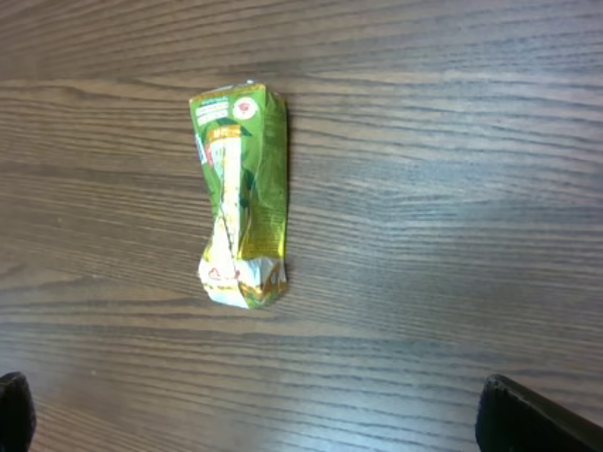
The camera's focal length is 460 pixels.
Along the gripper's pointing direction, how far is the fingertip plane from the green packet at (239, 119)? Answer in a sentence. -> The approach-axis offset between the TCP and the green packet at (239, 119) is 20.8 cm.
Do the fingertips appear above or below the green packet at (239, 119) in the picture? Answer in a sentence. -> The fingertips appear below the green packet at (239, 119) in the picture.
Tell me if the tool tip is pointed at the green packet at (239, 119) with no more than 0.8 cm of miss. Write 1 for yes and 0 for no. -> 0
